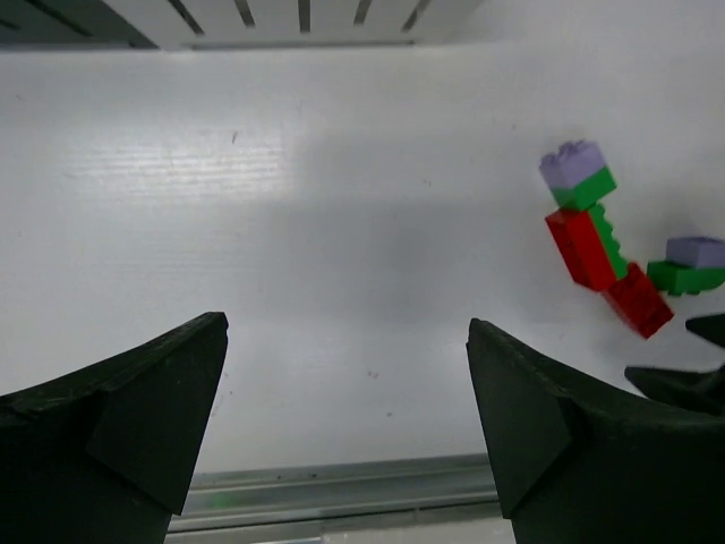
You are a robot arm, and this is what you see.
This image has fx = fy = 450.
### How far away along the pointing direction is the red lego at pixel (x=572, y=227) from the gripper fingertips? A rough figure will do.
about 15 centimetres

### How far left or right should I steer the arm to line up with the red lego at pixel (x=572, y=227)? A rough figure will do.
right 16 centimetres

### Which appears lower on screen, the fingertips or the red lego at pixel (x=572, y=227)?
the fingertips

